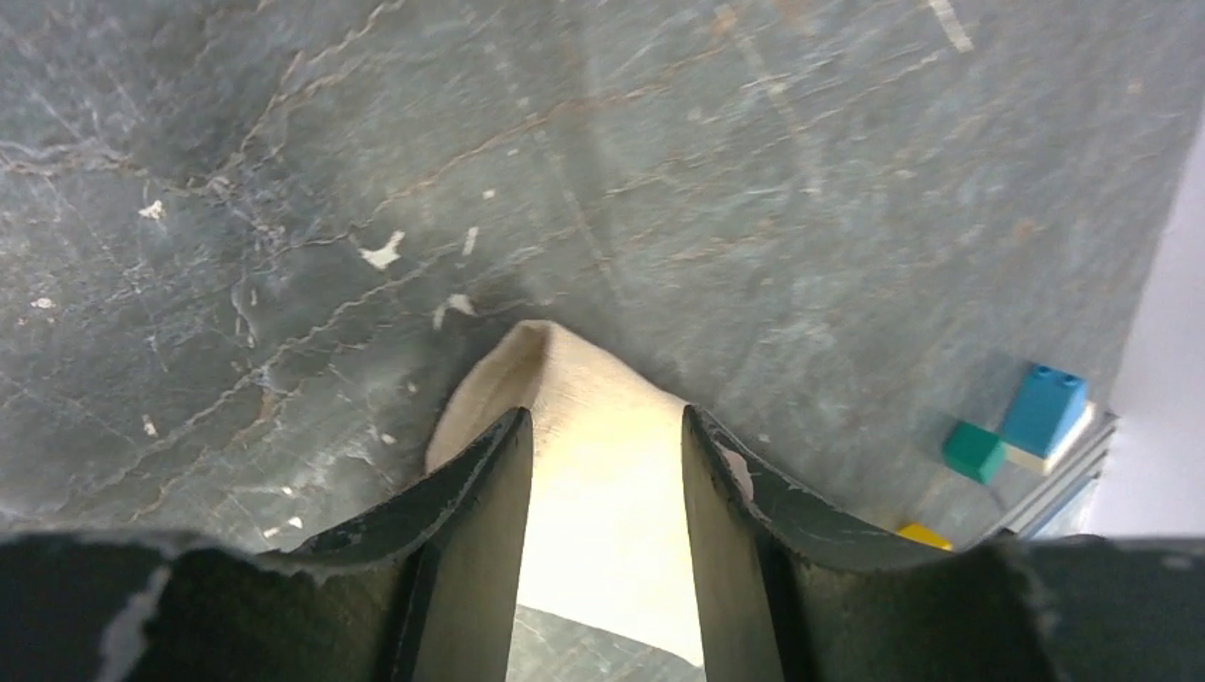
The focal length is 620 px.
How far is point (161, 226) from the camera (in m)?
0.124
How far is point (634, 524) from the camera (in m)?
0.205
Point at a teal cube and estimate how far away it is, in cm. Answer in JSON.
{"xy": [972, 444], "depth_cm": 38.1}
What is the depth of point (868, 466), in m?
0.339
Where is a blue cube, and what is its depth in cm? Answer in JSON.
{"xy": [1047, 408], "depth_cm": 41.7}
